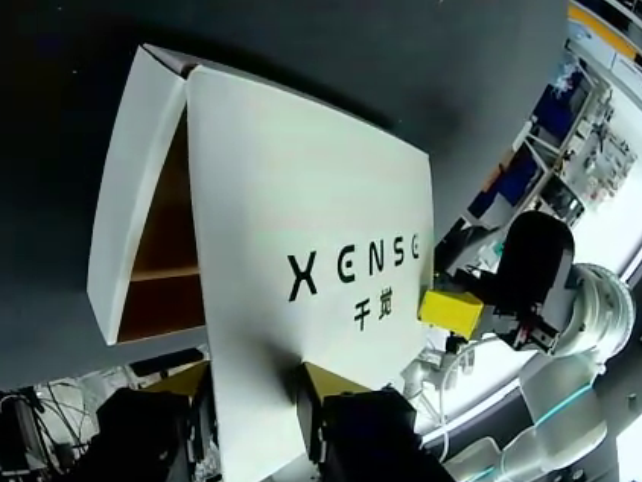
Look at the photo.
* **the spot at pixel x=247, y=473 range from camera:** 91mm.
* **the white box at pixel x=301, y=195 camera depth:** 111mm.
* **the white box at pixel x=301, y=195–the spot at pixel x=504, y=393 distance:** 5505mm.
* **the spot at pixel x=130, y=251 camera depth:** 105mm.
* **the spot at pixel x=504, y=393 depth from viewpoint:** 4077mm.
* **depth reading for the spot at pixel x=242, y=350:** 91mm.
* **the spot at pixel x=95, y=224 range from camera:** 124mm.
